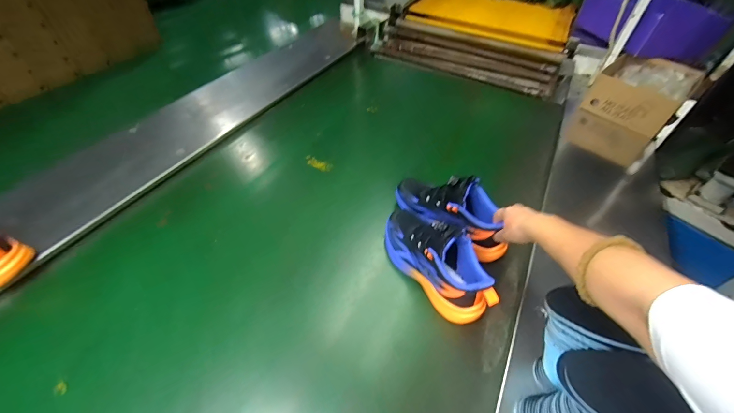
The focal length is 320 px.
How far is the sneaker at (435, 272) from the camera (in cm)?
56.3
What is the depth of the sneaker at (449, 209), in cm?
62.9
